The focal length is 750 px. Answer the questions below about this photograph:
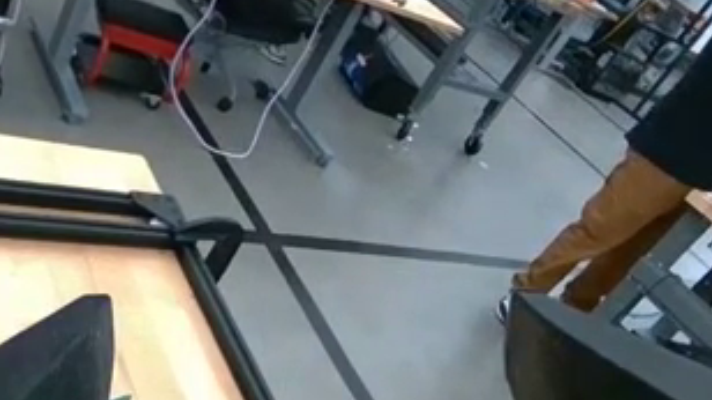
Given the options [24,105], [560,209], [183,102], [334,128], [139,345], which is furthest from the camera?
[560,209]

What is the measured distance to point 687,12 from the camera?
17.277 ft

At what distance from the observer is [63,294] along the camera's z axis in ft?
2.317

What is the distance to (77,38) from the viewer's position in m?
2.963

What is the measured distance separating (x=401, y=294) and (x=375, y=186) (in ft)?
2.534

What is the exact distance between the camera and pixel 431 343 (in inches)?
106.62

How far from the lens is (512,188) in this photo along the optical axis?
174.05 inches

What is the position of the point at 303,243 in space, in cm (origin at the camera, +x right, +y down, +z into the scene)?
(-20.1, 16.3, 279.7)

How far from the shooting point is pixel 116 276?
2.531 ft

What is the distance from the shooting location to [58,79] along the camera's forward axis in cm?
270.3

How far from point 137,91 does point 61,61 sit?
1.362ft

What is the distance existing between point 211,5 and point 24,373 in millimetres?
3109

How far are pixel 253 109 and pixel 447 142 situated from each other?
1396 mm

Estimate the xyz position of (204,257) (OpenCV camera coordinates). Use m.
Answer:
(-0.180, 0.068, 0.871)

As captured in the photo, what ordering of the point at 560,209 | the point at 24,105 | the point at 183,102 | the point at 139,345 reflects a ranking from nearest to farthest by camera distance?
the point at 139,345 < the point at 24,105 < the point at 183,102 < the point at 560,209

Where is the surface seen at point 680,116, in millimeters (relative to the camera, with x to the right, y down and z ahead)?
(1010, -264, 2561)

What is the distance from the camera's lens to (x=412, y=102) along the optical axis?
13.463 feet

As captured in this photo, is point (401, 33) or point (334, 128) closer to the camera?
point (334, 128)

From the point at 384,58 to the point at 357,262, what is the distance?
1659 millimetres

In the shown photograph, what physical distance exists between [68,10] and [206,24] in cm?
61.1

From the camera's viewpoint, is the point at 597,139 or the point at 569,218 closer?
the point at 569,218

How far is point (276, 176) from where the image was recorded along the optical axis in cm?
309.0

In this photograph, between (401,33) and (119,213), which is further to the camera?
(401,33)
